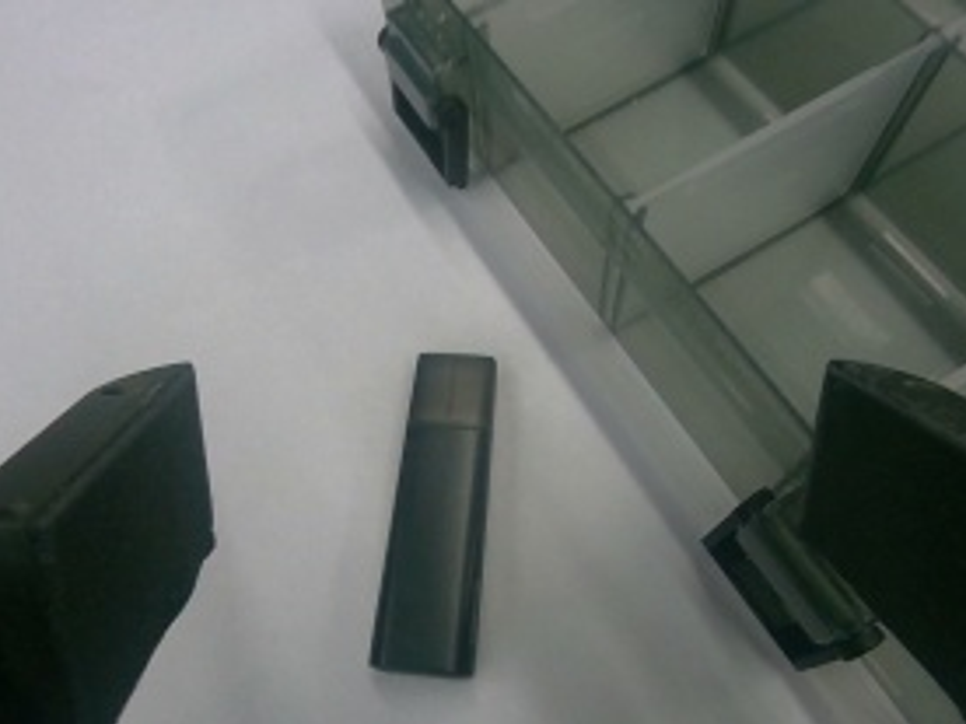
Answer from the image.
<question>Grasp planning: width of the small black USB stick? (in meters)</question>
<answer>0.017 m</answer>
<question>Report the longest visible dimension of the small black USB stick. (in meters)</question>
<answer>0.060 m</answer>
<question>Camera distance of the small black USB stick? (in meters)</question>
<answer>0.139 m</answer>
